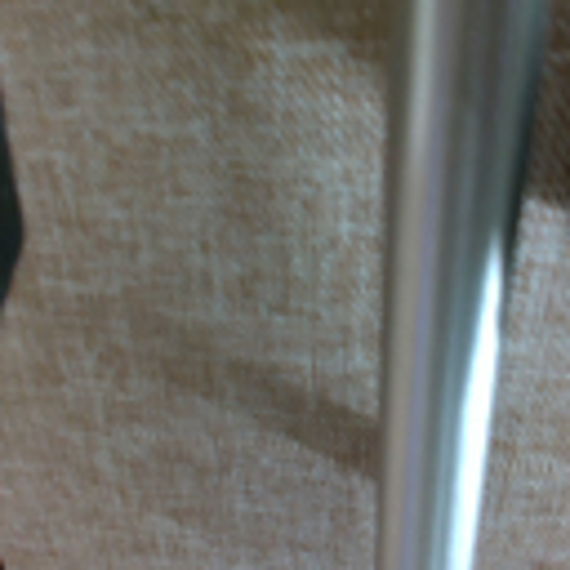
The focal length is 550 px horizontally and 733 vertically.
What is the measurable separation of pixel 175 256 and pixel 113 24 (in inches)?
1.09

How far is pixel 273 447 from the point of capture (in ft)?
0.34

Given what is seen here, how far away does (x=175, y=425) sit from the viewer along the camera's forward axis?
0.11 meters

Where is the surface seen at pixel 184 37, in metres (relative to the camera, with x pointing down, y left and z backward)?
(-0.024, 0.013, -0.073)

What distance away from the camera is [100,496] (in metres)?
0.12

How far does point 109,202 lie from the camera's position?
8.4 cm

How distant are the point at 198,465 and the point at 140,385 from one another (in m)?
0.02

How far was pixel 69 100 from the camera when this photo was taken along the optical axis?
7.6 centimetres

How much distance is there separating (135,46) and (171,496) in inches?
2.79

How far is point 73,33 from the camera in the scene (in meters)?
0.07

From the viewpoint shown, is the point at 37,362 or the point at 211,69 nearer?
the point at 211,69

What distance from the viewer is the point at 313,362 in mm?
95

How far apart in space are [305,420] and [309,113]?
0.145ft

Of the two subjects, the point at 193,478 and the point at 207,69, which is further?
the point at 193,478

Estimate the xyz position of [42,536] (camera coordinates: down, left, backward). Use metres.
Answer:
(0.044, 0.056, -0.128)

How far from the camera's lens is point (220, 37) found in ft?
0.24
